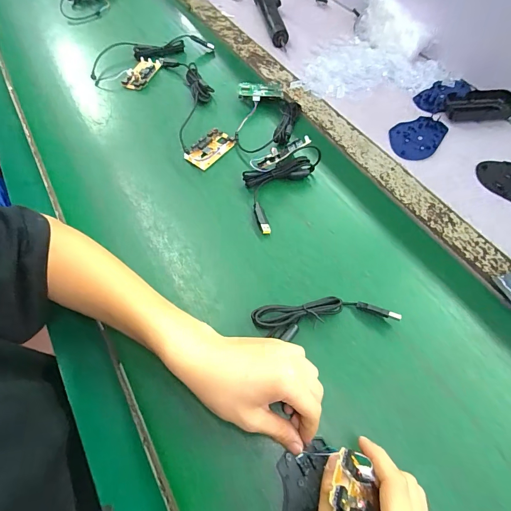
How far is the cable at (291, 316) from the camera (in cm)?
36.6
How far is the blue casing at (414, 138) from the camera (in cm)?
51.7
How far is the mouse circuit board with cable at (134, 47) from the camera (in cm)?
62.6
